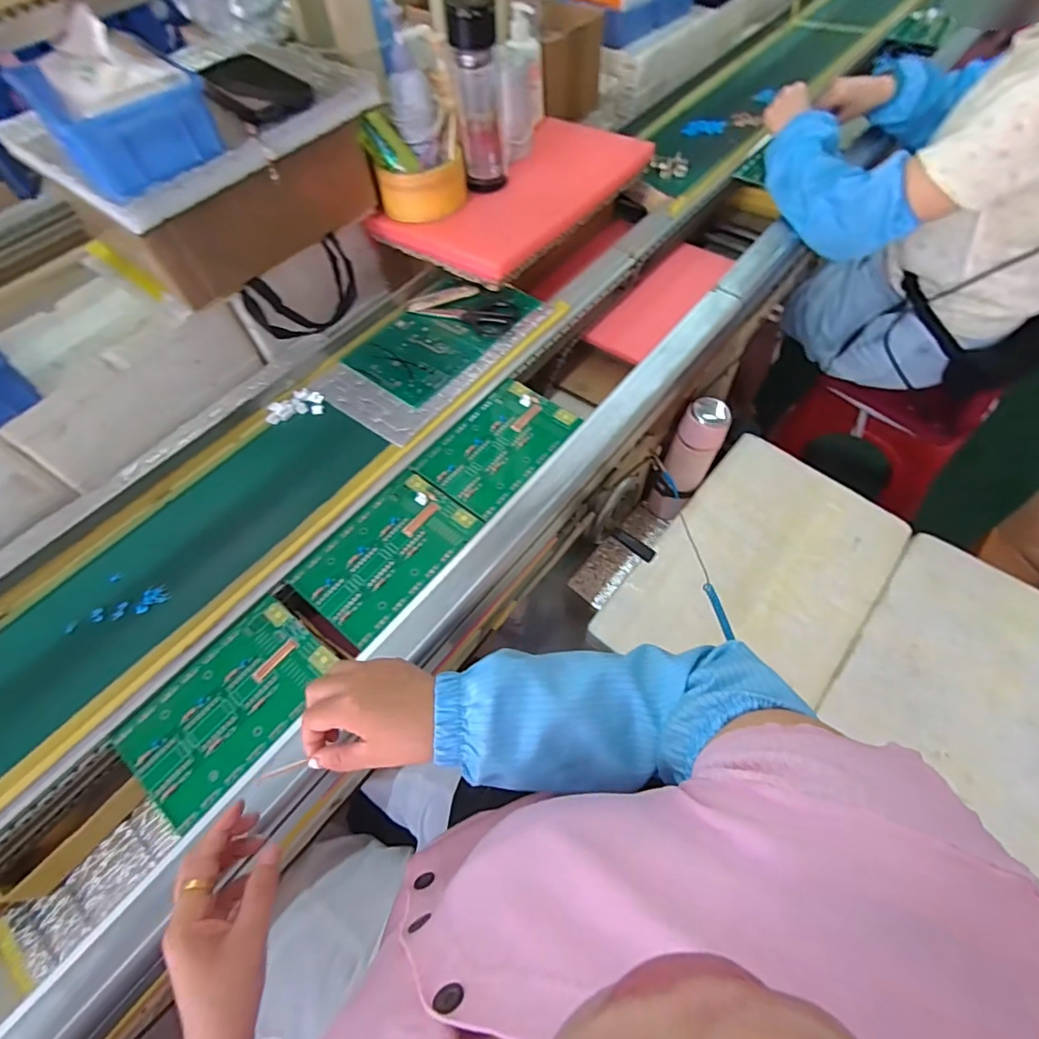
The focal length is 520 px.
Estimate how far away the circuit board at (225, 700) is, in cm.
48.8
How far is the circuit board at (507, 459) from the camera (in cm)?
62.2
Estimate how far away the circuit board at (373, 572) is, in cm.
55.8
